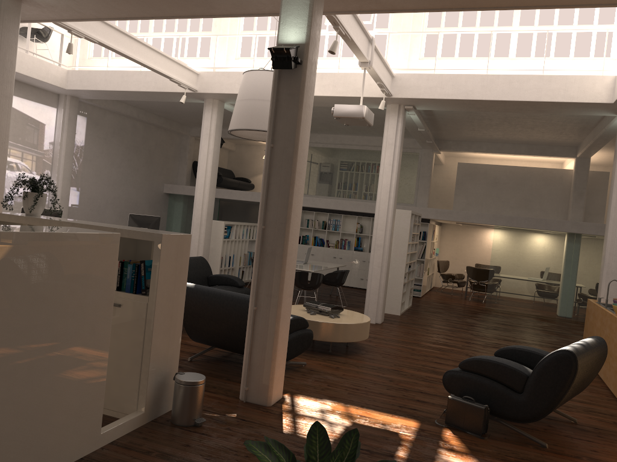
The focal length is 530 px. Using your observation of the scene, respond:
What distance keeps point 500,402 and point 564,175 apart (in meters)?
13.3

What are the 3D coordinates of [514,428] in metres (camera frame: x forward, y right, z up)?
(6.03, 2.32, -2.23)

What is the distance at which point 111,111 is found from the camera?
17.2 metres

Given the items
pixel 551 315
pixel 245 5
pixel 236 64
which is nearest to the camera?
pixel 245 5

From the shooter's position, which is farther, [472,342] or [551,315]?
[551,315]

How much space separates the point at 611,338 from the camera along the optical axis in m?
8.71

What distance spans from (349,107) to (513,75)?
3.85 meters

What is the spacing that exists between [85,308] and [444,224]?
744 inches

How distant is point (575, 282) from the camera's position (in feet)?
53.0

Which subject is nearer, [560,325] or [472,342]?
[472,342]

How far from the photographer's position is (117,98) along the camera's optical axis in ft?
49.1

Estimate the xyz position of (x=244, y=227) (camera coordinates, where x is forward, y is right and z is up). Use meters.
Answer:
(15.78, -1.89, 0.10)

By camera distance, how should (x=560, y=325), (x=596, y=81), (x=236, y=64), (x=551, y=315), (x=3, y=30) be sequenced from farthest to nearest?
1. (x=551, y=315)
2. (x=560, y=325)
3. (x=236, y=64)
4. (x=596, y=81)
5. (x=3, y=30)

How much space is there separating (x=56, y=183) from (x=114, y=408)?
11.5m

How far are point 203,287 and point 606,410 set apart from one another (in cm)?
585

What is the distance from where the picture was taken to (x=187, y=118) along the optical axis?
19.0m

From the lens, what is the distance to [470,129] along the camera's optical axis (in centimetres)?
1559

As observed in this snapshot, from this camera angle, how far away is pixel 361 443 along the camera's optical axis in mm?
5432

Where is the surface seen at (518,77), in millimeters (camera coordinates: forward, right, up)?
(10577, 4157, 3047)

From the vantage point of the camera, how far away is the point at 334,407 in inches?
251

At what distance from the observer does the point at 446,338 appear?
11.3 metres

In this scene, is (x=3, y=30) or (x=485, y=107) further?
(x=485, y=107)

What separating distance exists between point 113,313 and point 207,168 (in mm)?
8621
